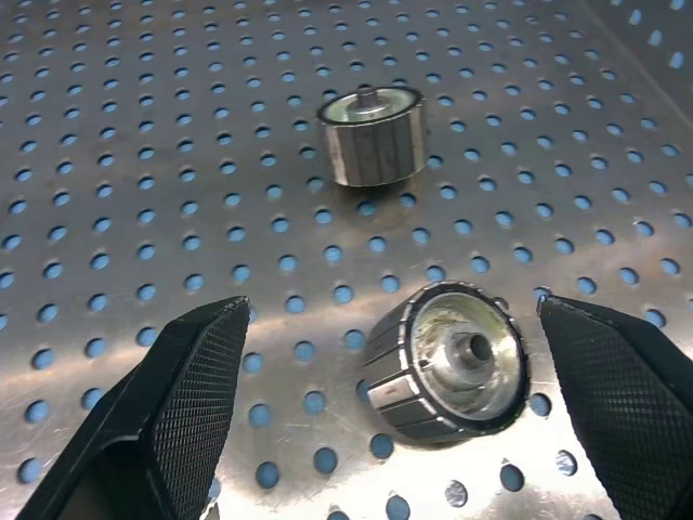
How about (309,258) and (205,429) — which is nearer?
(205,429)

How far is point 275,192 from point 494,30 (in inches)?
6.93

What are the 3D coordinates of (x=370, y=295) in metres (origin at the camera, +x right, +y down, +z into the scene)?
(0.012, 0.015, 0.175)

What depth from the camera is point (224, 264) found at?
0.182 m

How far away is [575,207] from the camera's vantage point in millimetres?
195

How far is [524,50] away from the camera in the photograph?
252 mm

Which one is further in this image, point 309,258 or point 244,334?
point 309,258

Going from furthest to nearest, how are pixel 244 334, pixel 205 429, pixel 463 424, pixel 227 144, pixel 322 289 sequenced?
pixel 227 144
pixel 322 289
pixel 463 424
pixel 244 334
pixel 205 429

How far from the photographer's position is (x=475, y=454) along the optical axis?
5.68 inches

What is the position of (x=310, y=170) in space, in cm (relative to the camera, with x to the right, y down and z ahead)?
(-1.5, -4.3, 20.7)

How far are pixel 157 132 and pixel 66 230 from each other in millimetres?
68

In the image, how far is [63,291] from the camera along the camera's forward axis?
0.578 ft

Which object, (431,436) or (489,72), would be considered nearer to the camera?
(431,436)

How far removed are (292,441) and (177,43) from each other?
241mm

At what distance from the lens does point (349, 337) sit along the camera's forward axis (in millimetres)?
166

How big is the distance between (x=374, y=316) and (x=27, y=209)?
16.9 centimetres

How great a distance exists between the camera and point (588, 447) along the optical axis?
0.082 m

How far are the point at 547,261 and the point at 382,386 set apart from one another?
0.094 m

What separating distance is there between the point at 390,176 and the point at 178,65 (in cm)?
15.3

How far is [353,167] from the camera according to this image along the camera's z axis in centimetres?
19.0

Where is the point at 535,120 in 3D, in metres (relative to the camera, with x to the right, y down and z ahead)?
(0.102, -0.072, 0.222)

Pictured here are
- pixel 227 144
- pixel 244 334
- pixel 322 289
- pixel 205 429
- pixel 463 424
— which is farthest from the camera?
pixel 227 144

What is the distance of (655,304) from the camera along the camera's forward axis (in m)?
0.171
